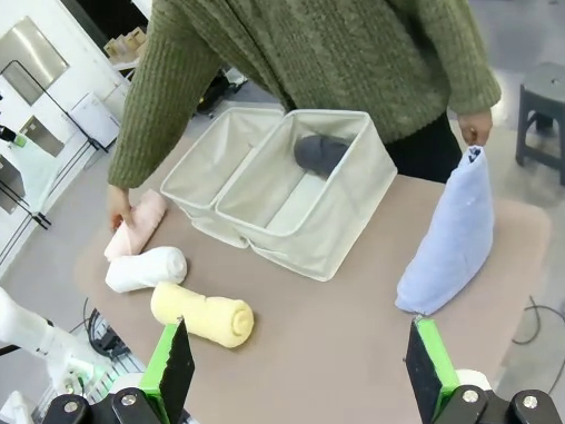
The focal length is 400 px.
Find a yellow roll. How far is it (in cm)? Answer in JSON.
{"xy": [202, 315], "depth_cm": 69.7}
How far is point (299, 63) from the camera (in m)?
0.723
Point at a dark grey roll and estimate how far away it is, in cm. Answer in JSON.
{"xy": [323, 149], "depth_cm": 80.4}
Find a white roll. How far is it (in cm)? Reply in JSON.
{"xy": [147, 269], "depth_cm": 85.1}
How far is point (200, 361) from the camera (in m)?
0.726
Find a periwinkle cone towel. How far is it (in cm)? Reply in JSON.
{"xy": [448, 238], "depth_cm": 52.7}
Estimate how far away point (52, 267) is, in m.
3.138
